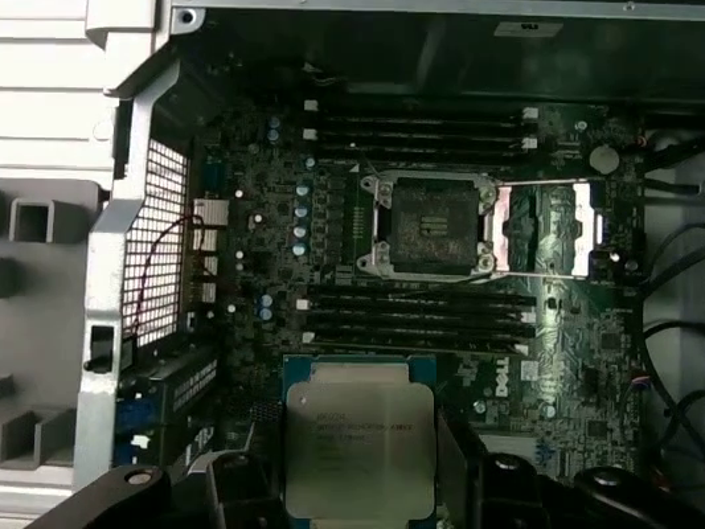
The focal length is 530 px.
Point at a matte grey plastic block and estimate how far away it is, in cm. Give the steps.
Position in the image: (37, 221)
Opposite edges: (48, 242), (50, 200)
Span in the image = √((50 - 48)² + (242 - 200)²) = 42 px
True span ≈ 2.9 cm
Depth = focal length × true span / span in the image = 530 × 2.9 / 42 = 36.6 cm
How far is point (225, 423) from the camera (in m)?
0.36
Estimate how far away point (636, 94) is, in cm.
33.7
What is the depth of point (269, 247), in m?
0.37
